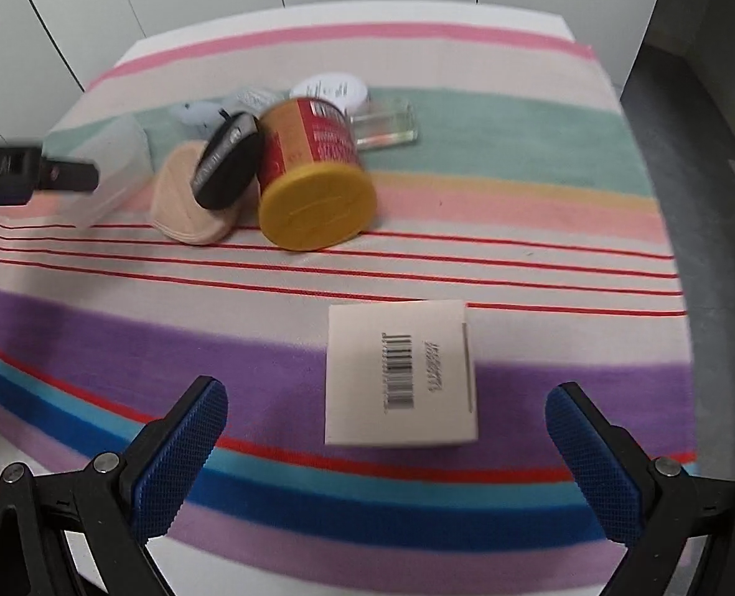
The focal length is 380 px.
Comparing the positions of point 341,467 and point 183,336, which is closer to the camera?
point 341,467

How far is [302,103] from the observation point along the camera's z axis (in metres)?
0.172

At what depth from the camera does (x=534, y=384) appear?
15.9 centimetres

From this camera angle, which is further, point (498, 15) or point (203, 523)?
point (498, 15)

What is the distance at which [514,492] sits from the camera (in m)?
0.142

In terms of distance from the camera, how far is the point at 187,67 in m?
0.300

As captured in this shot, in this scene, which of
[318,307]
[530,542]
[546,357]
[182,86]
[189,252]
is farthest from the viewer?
[182,86]

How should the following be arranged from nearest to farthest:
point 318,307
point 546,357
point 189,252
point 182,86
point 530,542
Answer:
point 530,542 < point 546,357 < point 318,307 < point 189,252 < point 182,86

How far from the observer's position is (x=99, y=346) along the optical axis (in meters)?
0.189

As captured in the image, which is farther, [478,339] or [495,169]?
[495,169]

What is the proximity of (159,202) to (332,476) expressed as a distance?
0.592ft

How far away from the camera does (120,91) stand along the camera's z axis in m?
0.305

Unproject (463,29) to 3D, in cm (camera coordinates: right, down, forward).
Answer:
(8.6, -24.3, 27.7)

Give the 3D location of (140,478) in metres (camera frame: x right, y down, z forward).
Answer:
(-0.050, 0.041, 0.067)

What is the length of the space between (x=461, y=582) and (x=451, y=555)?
1.5 cm

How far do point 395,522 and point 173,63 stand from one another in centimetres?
43.4

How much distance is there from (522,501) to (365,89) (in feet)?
0.834

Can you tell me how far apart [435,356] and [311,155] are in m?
0.098

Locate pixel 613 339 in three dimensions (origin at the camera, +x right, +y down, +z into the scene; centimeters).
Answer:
(12.2, 2.2, 16.2)

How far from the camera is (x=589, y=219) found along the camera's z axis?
18.9cm

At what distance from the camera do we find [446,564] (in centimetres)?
13.3

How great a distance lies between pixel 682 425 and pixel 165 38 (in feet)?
1.980

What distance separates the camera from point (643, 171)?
19.9cm
